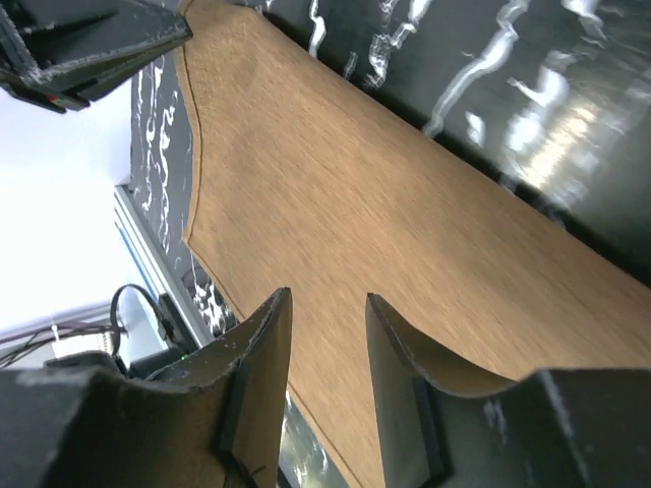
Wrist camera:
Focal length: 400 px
<question>Find the real distance, not the image one, between the spot at pixel (410, 74) and the spot at pixel (589, 468). Report lengths in m.</question>
<answer>0.175 meters</answer>
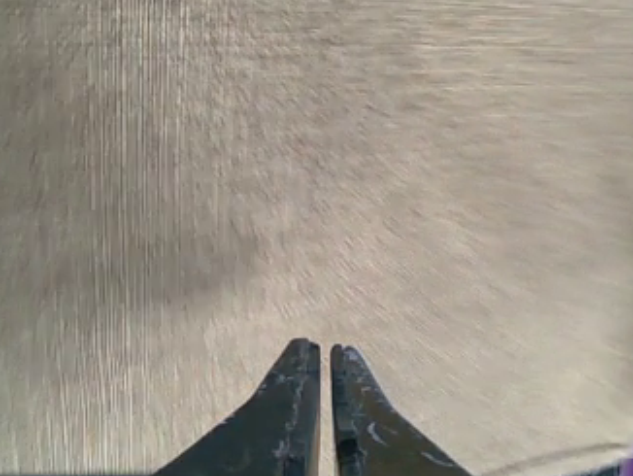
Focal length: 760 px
<question>Find the real distance, not the image one, between the spot at pixel (177, 261) and the spot at pixel (575, 224). Report lengths in m.</question>
<answer>0.131 meters</answer>
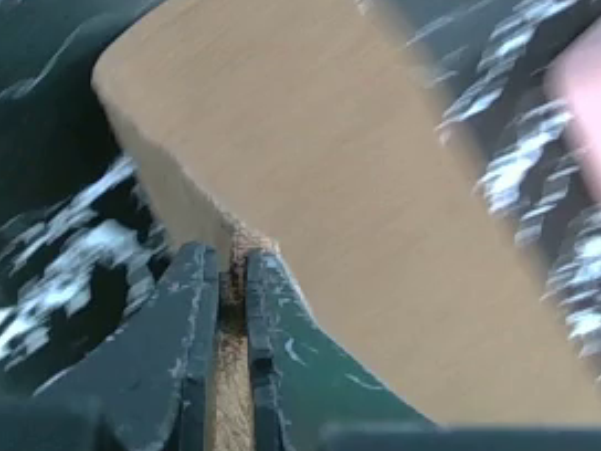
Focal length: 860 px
<question>Find the real distance, not the image one, between the spot at pixel (71, 233) and the spot at pixel (120, 297). Report lengths in m.</question>
<answer>0.040 meters</answer>
